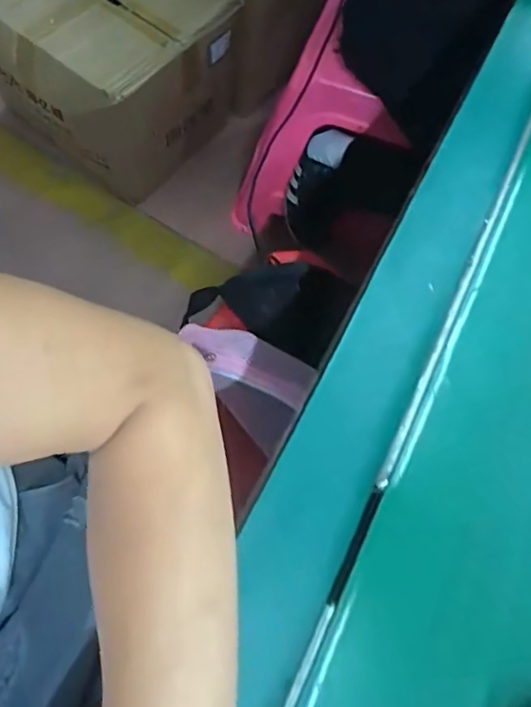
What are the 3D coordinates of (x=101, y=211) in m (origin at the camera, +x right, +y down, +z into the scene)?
(-0.418, -0.365, 1.244)

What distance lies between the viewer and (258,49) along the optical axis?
1.081 meters

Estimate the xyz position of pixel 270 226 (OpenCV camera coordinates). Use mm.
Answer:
(10, -278, 1086)

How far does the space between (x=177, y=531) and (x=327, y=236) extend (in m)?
0.867

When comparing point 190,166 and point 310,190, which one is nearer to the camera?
point 310,190

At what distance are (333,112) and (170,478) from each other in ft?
2.562

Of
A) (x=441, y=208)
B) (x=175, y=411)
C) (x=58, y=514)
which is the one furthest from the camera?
(x=58, y=514)

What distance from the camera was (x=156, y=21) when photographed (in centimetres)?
85.8

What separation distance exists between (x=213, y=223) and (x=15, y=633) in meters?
0.934

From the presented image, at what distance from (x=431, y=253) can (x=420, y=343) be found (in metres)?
0.070

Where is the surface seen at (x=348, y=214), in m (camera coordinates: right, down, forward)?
(0.159, -0.281, 1.013)

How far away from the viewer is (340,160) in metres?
0.928

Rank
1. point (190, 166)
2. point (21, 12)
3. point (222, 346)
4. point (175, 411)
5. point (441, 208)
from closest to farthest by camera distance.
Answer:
point (175, 411) → point (441, 208) → point (222, 346) → point (21, 12) → point (190, 166)

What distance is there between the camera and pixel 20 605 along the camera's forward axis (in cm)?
43.2

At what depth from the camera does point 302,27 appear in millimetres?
1058

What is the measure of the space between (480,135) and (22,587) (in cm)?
50.2

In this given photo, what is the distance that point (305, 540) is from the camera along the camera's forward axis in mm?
325

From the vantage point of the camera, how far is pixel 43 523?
462 mm

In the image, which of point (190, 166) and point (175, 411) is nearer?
point (175, 411)

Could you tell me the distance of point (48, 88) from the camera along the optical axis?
0.868 m

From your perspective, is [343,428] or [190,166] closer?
[343,428]

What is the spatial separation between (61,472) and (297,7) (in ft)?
3.360

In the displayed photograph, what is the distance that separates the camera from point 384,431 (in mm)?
348
